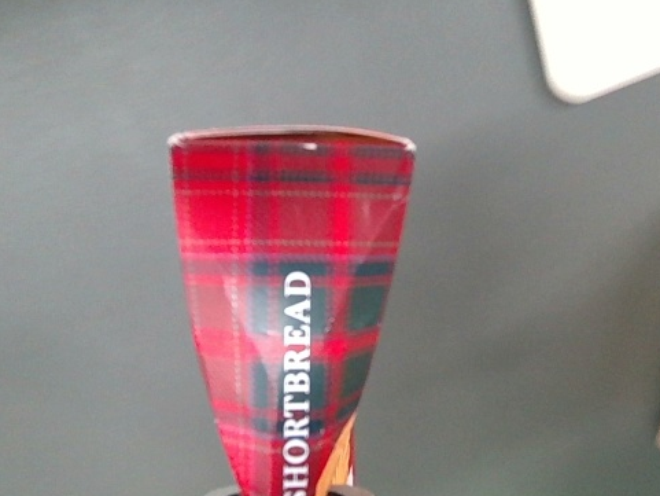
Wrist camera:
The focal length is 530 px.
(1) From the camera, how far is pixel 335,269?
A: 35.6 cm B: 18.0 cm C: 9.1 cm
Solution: C
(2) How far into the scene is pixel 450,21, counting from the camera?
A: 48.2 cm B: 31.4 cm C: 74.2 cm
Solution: A
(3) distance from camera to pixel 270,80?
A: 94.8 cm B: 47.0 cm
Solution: B
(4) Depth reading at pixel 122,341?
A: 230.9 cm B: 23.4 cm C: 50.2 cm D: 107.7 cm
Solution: C
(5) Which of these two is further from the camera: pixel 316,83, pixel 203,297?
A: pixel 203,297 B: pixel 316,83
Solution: B
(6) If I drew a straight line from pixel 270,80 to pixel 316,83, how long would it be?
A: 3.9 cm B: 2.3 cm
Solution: A
